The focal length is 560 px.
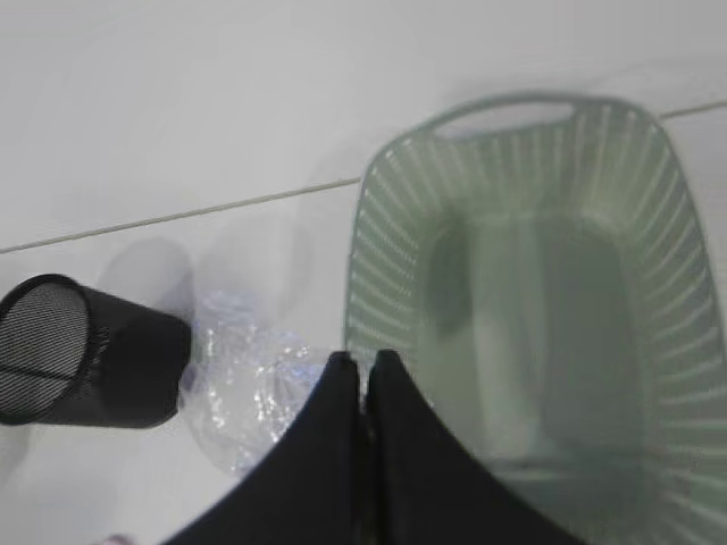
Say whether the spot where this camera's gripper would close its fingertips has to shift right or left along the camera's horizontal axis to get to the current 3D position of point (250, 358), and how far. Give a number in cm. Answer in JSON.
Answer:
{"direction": "left", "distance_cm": 7.7}

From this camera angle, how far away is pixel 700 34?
34.7 cm

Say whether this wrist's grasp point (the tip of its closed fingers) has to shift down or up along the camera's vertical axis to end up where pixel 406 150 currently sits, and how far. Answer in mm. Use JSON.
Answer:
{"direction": "up", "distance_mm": 77}

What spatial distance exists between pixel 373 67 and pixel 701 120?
0.223 metres

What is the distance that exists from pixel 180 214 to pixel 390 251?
0.677 ft

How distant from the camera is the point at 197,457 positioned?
14.51 inches

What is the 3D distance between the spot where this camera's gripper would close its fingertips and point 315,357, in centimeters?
25.0

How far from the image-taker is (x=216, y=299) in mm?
405

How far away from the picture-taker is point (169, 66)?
504 millimetres

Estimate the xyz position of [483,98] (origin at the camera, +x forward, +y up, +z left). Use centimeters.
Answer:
(38.3, 10.4, -8.1)

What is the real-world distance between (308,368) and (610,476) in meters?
0.184

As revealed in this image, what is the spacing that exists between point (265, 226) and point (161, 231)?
0.093 meters

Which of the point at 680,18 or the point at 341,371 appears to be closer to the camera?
the point at 341,371

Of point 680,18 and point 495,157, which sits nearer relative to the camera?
point 495,157

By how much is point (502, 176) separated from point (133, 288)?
0.958 ft

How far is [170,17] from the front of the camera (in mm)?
524

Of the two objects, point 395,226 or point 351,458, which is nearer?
point 351,458

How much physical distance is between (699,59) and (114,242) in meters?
0.439

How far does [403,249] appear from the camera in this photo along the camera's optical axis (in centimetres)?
33.4

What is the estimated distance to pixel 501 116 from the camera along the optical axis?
29.0 cm

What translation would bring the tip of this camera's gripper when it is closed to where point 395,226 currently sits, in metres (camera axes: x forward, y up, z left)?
(0.197, 0.039, -0.018)

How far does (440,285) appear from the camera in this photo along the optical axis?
0.348 m

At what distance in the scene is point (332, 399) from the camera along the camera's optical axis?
9.5 cm

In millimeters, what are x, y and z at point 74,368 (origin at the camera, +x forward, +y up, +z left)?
(376, -79, 195)

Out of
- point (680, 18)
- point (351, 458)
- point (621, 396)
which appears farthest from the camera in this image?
point (680, 18)

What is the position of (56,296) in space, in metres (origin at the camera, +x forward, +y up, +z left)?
(0.332, -0.027, 0.183)

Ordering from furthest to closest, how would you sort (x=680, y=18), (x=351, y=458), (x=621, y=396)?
(x=680, y=18)
(x=621, y=396)
(x=351, y=458)
